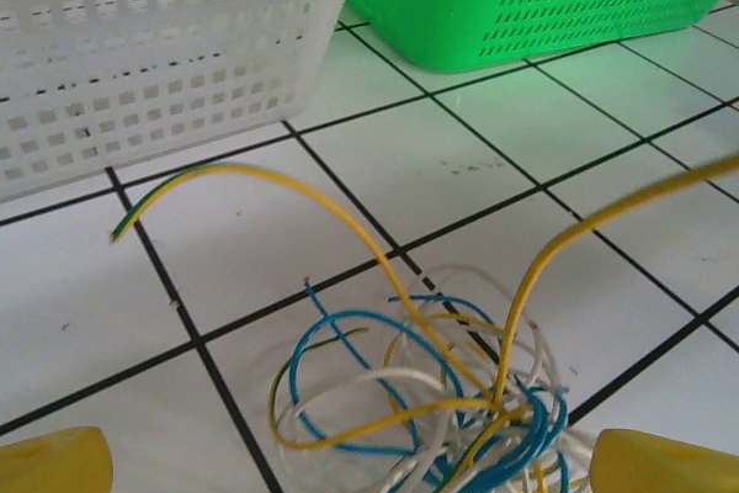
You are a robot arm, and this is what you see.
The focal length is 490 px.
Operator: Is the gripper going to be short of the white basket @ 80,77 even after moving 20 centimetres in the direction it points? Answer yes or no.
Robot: No.
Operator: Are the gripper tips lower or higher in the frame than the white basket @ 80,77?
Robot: In the frame, the gripper tips appear lower than the white basket @ 80,77.
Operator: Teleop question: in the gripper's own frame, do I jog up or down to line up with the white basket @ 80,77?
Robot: In the gripper frame, pointing straight at the white basket @ 80,77 requires the gripper to move up.
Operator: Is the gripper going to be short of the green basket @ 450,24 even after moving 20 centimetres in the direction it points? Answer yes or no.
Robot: Yes.
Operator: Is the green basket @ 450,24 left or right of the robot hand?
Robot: Looks like right.
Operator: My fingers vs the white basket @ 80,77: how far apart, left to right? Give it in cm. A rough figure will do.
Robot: 10 centimetres left to line up with the white basket @ 80,77.
